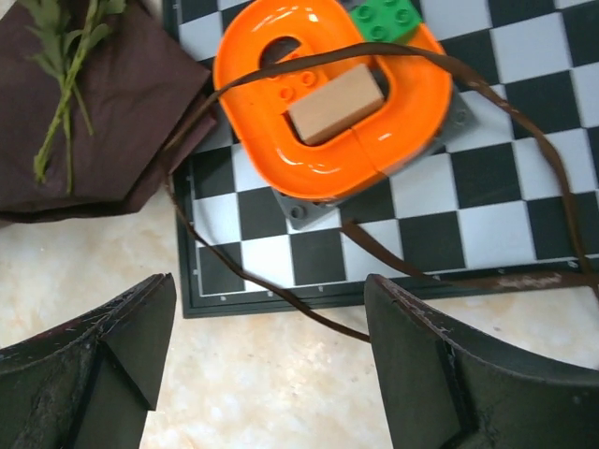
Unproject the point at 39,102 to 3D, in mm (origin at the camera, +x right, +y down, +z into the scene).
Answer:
(-250, -117, 373)

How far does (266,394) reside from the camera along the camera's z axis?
290 mm

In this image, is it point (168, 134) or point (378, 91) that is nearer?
point (378, 91)

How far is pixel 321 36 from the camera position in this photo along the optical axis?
252 mm

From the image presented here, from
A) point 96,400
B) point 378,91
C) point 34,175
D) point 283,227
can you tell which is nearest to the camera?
point 96,400

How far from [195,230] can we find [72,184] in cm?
14.3

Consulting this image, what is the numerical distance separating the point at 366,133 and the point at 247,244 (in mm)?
110

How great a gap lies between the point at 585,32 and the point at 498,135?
0.238ft

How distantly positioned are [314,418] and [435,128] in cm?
20.4

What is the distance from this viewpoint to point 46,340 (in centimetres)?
8.2

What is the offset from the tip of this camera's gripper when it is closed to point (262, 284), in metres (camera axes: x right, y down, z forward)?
(-0.013, 0.020, 0.127)

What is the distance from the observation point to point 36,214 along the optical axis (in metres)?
0.288

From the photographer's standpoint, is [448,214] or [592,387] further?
[448,214]

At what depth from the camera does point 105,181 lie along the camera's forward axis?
33.3 cm

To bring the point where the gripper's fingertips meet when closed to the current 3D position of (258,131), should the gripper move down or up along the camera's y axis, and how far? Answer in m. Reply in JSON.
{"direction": "up", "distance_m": 0.081}

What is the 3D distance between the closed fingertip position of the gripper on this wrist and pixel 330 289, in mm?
121

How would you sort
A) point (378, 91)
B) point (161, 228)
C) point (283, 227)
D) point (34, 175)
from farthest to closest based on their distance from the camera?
point (34, 175) > point (161, 228) > point (283, 227) > point (378, 91)

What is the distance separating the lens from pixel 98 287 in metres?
0.341

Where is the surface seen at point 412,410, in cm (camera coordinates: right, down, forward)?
(2.7, 4.5, 10.0)

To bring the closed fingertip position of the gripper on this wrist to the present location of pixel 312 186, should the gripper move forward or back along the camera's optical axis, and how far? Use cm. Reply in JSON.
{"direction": "forward", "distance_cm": 9.7}

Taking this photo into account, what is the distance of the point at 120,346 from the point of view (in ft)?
0.306

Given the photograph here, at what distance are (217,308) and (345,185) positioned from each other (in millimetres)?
127

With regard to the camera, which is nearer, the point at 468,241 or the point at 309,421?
the point at 468,241

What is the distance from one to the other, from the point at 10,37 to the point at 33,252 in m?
0.219

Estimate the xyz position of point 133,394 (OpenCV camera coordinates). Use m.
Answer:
(-0.043, 0.044, 0.102)

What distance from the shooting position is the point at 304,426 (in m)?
0.280

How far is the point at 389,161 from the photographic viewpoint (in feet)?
0.757
